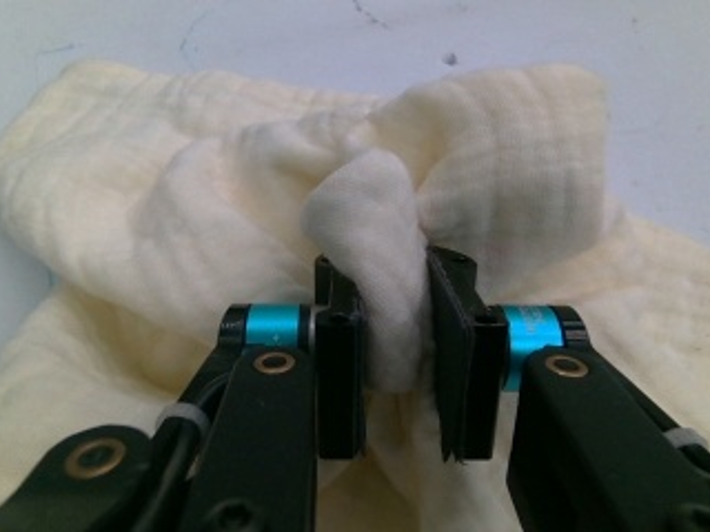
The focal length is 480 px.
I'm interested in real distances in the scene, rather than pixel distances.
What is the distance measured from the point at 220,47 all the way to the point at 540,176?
0.131m

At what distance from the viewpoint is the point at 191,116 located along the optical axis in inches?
5.78

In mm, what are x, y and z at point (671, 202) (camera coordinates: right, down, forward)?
(99, -20, 152)

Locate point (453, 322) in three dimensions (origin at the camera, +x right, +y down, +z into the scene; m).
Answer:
(0.017, 0.010, 0.082)

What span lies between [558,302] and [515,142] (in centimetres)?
3.7

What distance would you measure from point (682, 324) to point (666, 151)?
0.080 m

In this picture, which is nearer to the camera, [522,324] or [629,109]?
[522,324]

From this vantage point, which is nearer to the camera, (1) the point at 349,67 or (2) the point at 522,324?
(2) the point at 522,324

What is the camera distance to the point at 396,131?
127mm

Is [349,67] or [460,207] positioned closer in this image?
[460,207]

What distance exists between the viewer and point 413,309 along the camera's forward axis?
0.309 ft

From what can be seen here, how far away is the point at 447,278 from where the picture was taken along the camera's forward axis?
9.1cm

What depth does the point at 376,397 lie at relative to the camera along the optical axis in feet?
0.313

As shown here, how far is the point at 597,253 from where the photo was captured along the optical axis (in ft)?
0.382

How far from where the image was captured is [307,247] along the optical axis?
115 mm

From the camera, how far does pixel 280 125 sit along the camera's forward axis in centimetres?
13.5

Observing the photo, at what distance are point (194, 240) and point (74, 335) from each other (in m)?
0.032

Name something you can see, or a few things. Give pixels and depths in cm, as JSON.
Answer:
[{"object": "cloth", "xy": [149, 189], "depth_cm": 12.6}]
